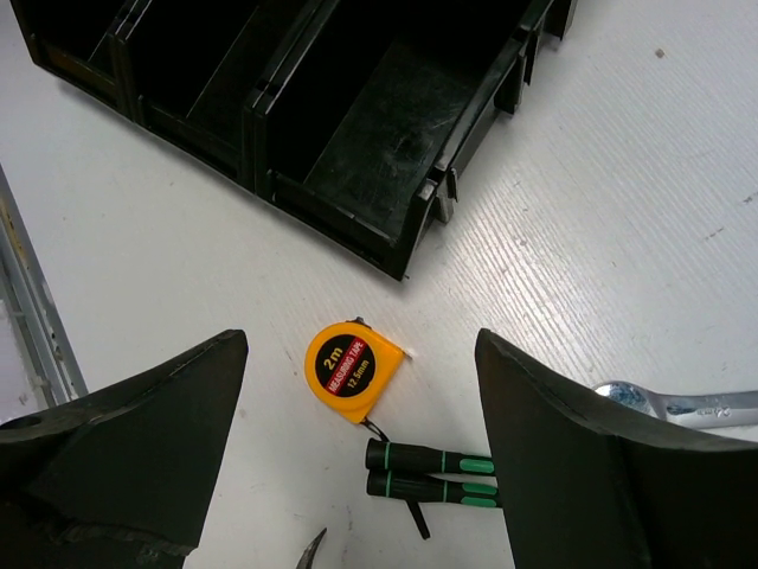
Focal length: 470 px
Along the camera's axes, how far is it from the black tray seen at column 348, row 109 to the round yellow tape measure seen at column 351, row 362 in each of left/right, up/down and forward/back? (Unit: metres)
0.005 m right; 0.180 m down; 0.049 m back
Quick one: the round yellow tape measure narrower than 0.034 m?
no
